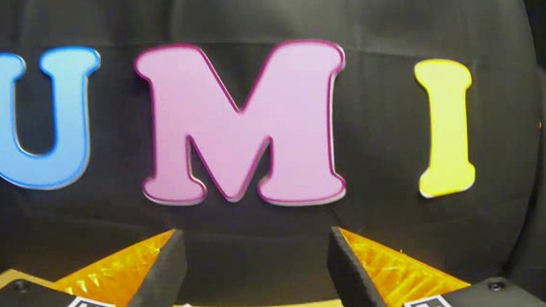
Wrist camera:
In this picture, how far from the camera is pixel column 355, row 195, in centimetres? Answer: 54.6 centimetres.
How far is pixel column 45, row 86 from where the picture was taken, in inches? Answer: 17.7 inches.
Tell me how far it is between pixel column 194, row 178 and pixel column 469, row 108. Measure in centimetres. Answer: 57.6 centimetres.
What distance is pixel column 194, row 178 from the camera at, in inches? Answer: 20.2 inches.
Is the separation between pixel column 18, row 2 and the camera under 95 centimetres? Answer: Yes.
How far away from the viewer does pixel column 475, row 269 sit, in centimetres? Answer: 66.7 centimetres.
